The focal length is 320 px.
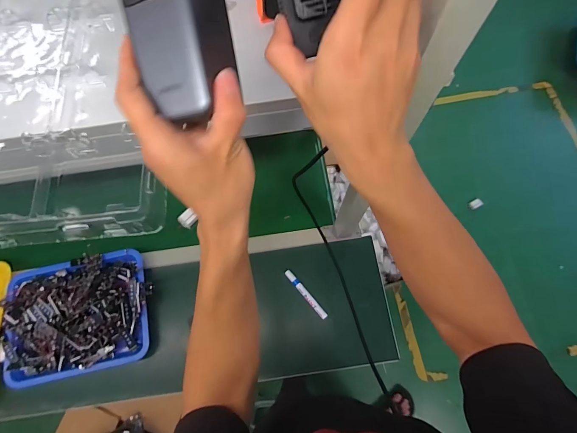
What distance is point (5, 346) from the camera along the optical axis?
755 millimetres

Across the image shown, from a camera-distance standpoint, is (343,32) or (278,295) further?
(278,295)

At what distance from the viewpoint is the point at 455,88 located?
2.071m

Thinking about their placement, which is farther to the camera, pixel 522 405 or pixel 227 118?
pixel 522 405

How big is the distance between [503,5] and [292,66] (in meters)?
2.392

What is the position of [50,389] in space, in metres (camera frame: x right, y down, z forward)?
(-0.548, 0.397, 0.734)

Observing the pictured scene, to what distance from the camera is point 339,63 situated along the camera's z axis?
0.197 metres

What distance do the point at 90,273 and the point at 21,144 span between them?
1.718 ft

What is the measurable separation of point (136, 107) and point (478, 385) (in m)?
0.376

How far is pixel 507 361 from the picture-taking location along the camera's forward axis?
0.298 meters

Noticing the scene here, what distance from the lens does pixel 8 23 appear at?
0.394 m

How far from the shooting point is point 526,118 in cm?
191.4

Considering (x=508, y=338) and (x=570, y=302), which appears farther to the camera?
(x=570, y=302)

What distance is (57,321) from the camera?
0.683 m

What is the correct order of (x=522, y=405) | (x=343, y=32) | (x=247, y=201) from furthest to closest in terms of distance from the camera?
(x=522, y=405), (x=247, y=201), (x=343, y=32)

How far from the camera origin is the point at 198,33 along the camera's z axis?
7.80 inches

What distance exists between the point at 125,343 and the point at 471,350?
729 millimetres

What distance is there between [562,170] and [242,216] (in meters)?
2.297

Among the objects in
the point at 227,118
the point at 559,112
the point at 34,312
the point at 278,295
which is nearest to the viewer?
the point at 227,118

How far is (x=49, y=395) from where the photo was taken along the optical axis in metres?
0.733

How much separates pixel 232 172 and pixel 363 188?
10.3 centimetres

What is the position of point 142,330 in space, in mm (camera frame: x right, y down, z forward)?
(-344, 269, 750)

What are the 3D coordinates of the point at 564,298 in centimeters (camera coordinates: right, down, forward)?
(138.8, 41.0, 160.0)
